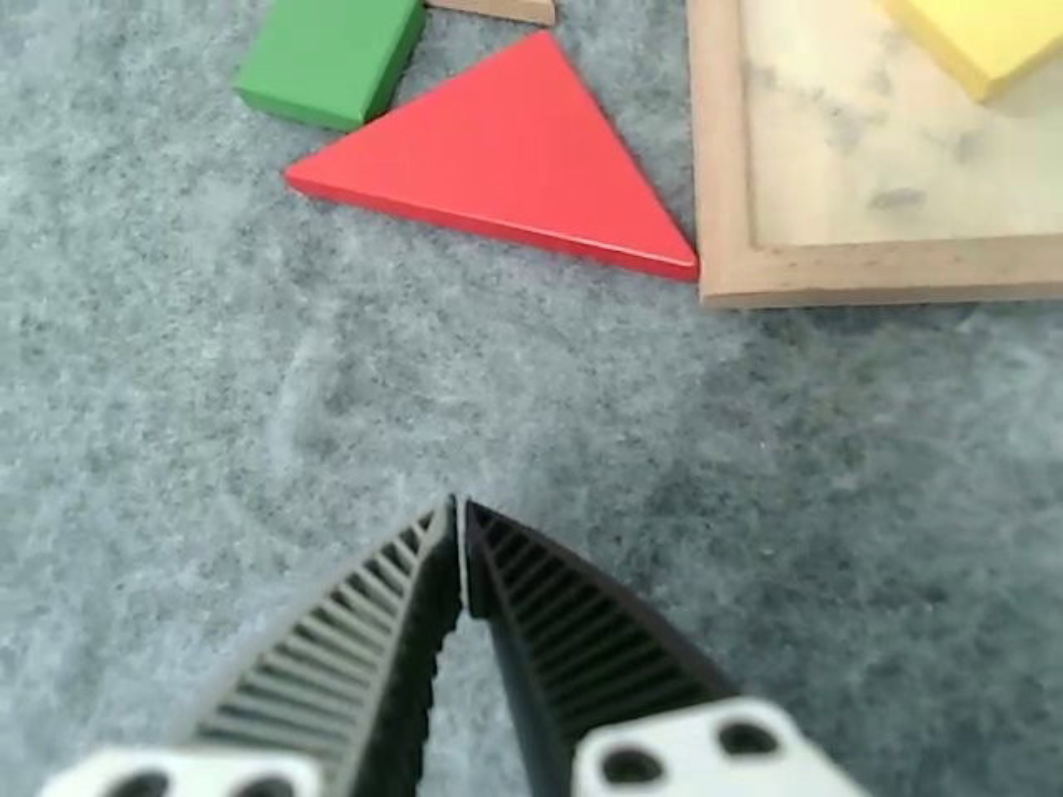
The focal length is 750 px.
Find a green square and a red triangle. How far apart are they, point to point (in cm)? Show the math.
Green square: at (326, 62), depth ~ 16.7 cm
Red triangle: at (507, 153), depth ~ 16.0 cm
Gap across the image ~ 4.6 cm
Depth gap = 16.7 - 16.0 = 0.7 cm
Total distance = sqrt(gap across the image**2 + depth gap**2) = sqrt(4.6**2 + 0.7**2) = 4.7 cm
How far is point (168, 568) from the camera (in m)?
0.155
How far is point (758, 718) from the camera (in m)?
0.075
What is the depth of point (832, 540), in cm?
13.8
